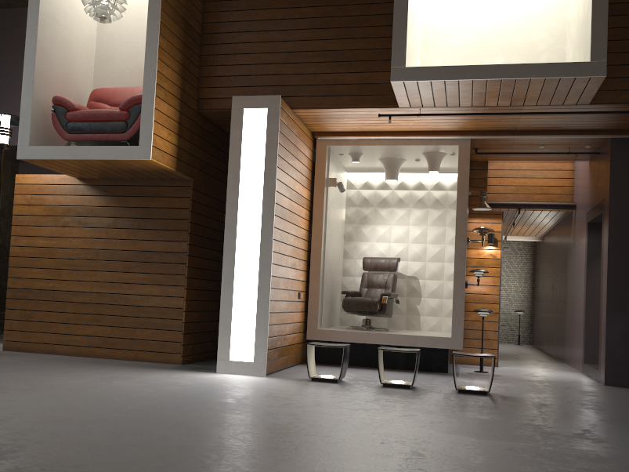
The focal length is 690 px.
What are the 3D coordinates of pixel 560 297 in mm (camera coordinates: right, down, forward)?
(4469, 1122, 12722)

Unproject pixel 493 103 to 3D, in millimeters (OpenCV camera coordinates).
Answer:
(1929, -1427, 7578)

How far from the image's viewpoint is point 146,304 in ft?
27.3

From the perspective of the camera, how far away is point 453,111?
7.98 metres

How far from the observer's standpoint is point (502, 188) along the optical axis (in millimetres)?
11868

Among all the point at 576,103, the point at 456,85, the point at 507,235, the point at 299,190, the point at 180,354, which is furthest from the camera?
the point at 507,235

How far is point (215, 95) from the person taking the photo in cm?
840

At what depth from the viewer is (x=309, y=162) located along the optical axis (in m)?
9.15

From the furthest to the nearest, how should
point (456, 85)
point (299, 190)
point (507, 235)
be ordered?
point (507, 235), point (299, 190), point (456, 85)

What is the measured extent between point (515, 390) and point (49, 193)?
6076 millimetres

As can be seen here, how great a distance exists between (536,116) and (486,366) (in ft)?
13.1

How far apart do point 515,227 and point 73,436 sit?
11768 mm

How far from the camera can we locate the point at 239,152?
7740mm

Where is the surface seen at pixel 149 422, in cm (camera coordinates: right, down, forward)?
(-108, 122, 446)

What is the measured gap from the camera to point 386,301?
31.5 feet

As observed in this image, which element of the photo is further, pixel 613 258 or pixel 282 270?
pixel 613 258

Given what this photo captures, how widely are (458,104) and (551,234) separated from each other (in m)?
7.77

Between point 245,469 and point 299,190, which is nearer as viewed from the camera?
point 245,469

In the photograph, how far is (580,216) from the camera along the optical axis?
428 inches

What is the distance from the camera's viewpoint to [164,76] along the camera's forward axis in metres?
7.55

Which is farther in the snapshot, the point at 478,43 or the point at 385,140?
the point at 385,140

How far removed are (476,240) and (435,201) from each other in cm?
85

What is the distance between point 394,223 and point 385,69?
328 centimetres
